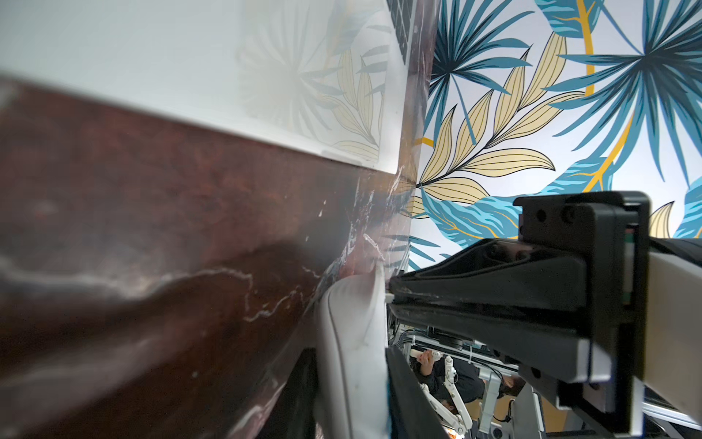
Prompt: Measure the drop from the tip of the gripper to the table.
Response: I'd estimate 3.1 cm.

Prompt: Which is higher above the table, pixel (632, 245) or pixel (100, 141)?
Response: Pixel (632, 245) is higher.

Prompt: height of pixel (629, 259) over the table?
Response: It's 13.2 cm up.

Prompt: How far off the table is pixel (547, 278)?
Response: Its height is 10.2 cm.

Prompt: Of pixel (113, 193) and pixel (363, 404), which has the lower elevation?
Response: Pixel (113, 193) is lower.

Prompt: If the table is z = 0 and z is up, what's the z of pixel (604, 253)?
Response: It's 12.0 cm up.

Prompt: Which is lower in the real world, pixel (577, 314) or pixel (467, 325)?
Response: Pixel (467, 325) is lower.

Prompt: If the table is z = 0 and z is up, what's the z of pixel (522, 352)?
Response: Its height is 9.9 cm.

